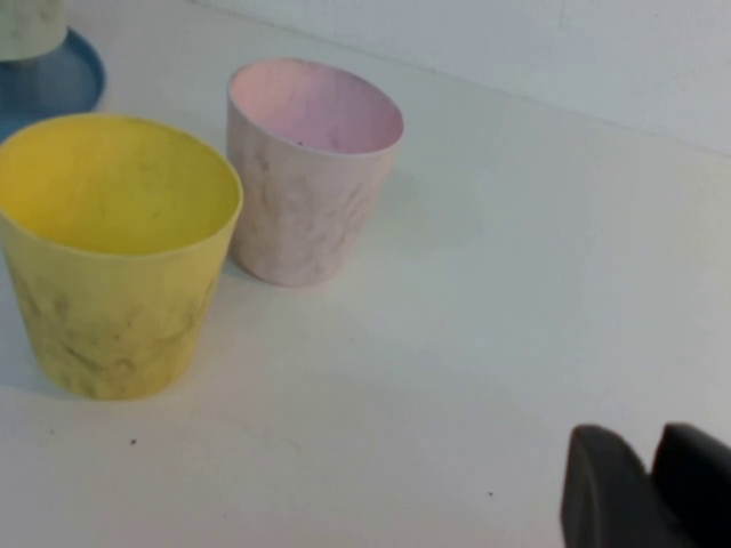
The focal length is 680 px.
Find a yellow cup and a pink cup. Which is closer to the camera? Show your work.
Yellow cup: at (120, 208), depth ≈ 27.0 cm
Pink cup: at (313, 137), depth ≈ 35.9 cm
Comparison: 27.0 < 35.9
Closer: yellow cup
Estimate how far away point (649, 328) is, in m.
0.412
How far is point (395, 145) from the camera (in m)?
0.305
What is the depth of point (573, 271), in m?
0.431
